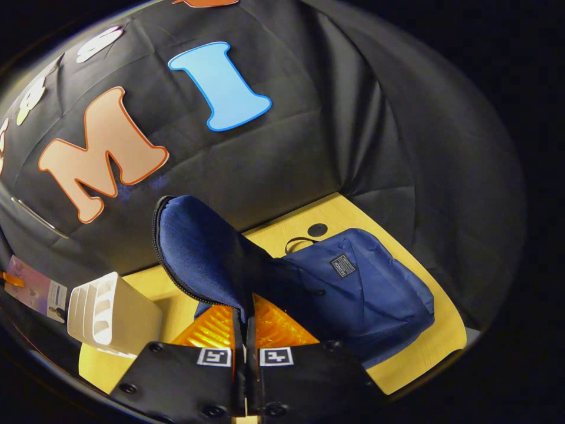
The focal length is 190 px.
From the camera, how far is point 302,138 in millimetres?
437

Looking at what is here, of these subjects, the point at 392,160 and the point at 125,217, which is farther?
the point at 392,160

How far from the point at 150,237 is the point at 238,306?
1.689 feet

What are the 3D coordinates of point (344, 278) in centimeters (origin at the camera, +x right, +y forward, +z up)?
(11.8, 31.4, -13.4)

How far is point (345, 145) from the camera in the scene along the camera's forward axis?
48.1 cm

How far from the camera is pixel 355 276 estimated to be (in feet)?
1.020

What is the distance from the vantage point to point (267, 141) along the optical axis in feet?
1.350

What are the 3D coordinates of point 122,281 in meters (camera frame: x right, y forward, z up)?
(-0.380, 0.302, -0.194)

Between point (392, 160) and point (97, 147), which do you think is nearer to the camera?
point (97, 147)

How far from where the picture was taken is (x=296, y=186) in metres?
0.512

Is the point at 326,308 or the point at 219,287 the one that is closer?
the point at 219,287

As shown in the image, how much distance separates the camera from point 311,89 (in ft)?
1.228

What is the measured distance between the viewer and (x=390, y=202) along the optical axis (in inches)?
23.19

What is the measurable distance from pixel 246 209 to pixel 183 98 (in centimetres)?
36.2

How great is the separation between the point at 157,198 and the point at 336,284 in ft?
1.519

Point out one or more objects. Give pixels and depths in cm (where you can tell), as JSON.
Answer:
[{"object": "worktop", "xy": [435, 347]}, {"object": "bookshelf", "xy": [111, 309], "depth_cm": 22.1}, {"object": "book", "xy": [35, 288]}]

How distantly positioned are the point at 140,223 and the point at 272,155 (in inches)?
16.47

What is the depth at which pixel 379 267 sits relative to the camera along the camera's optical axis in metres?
0.309
